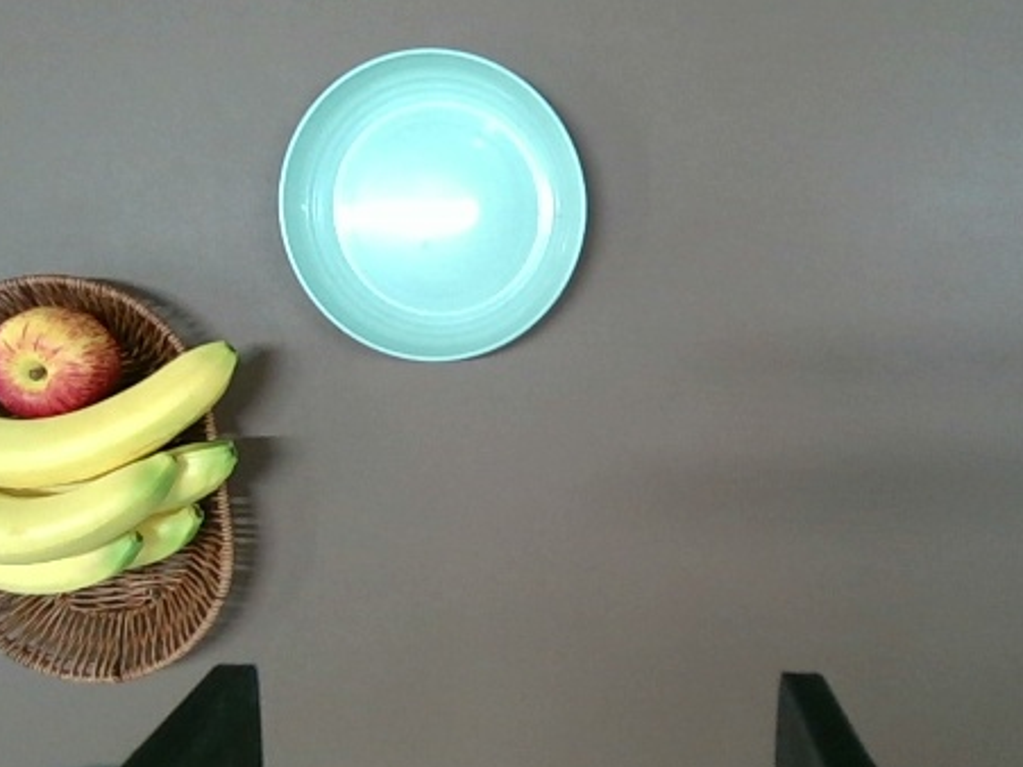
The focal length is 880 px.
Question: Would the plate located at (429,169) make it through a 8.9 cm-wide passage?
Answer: no

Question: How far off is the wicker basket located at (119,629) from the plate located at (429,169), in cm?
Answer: 39.1 cm

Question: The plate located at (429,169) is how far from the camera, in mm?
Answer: 580 mm

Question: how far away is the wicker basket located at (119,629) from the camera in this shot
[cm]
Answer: 61.8 cm

